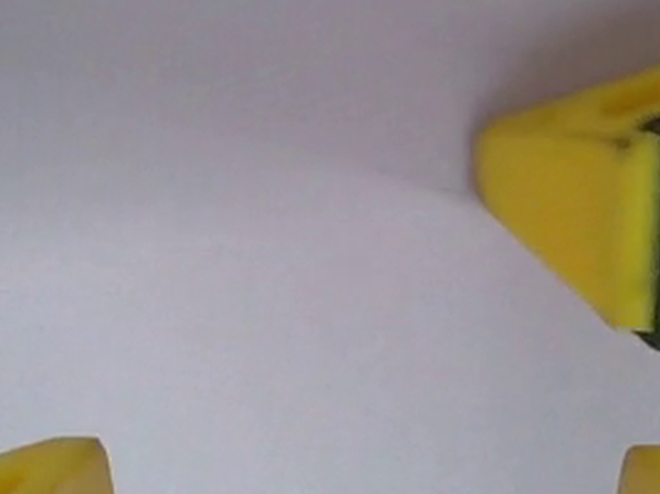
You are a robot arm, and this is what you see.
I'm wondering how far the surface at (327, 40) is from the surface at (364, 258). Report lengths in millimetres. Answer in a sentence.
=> They're about 45 millimeters apart.
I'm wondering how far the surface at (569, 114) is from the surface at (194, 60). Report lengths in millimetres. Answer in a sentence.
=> They're about 73 millimeters apart.
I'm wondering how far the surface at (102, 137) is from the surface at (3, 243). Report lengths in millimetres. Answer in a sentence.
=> They're about 26 millimeters apart.
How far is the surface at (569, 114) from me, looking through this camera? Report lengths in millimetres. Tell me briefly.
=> Around 153 millimeters.
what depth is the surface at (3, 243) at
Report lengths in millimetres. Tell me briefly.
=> Roughly 170 millimeters from the viewpoint.
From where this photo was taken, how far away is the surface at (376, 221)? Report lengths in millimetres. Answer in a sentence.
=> The camera is 194 millimeters from the surface at (376, 221).
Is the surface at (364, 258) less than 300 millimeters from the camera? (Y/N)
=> Y
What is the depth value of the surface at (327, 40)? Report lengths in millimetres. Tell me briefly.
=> Estimated at 183 millimeters.
